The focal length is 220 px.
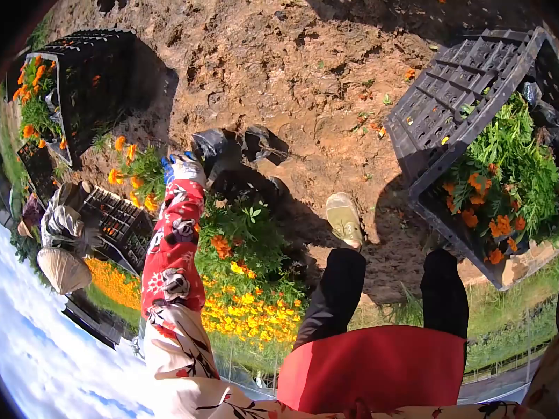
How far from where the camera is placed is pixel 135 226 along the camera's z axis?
87.7cm

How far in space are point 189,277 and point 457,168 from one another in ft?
1.328

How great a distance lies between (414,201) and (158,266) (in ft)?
1.158

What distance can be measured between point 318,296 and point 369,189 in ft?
1.044

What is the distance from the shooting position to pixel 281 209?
0.621m

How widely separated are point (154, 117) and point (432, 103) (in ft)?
2.303

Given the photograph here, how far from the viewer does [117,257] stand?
993mm

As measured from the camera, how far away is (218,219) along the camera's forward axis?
1.733ft

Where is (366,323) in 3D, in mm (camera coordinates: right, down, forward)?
(483, 641, 1010)

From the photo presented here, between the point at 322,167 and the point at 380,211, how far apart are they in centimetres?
22.2

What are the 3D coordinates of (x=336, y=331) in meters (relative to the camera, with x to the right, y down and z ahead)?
(0.145, 0.314, 0.474)

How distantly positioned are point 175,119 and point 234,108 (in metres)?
0.194

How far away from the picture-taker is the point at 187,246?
319mm

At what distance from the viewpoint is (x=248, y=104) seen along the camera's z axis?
1.520 feet

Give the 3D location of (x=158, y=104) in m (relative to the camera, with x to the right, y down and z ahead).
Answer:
(-0.359, -0.312, 0.501)

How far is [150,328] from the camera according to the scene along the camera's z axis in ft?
0.647

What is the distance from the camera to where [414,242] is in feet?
2.053

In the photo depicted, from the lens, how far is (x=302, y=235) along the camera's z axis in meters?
0.754
